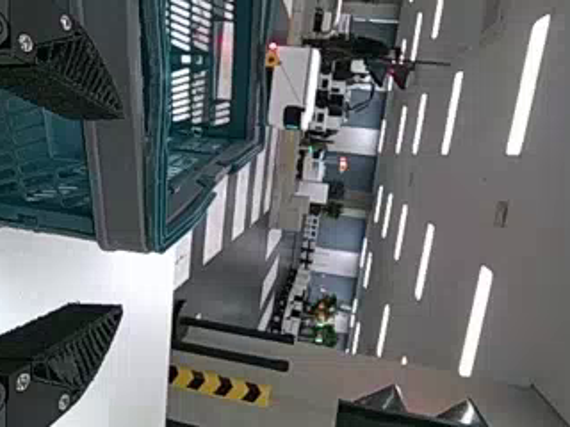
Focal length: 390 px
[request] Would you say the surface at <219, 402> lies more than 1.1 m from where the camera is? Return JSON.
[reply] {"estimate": true}
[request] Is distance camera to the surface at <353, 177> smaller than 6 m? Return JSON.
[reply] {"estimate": false}
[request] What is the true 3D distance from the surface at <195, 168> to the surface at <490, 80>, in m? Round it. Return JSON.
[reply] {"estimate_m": 5.4}
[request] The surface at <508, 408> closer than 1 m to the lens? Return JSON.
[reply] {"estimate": false}
